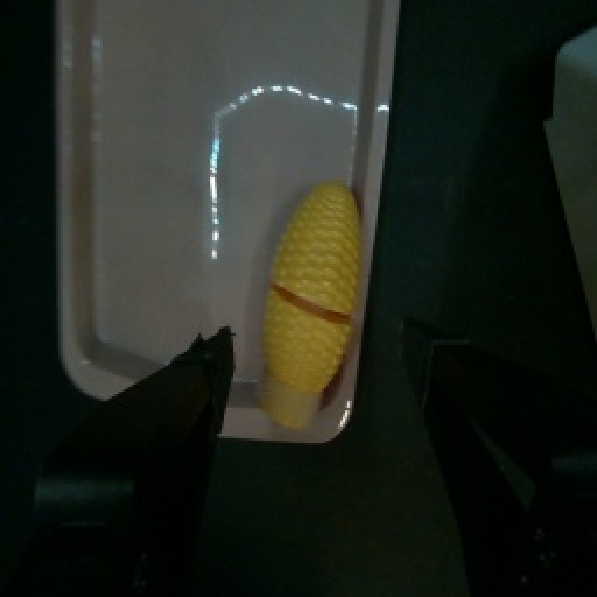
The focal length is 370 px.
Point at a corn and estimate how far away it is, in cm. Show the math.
Position in the image: (311, 297)
Edge pixels: (268, 296), (350, 311)
Size in pixels = sqrt((350 - 268)**2 + (311 - 296)**2) = 83 px
True size ~ 3.4 cm
Depth = focal length * true size / size in pixels = 370 * 3.4 / 83 = 15.2 cm
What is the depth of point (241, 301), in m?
0.181
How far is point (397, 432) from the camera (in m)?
0.179
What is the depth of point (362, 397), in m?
0.180
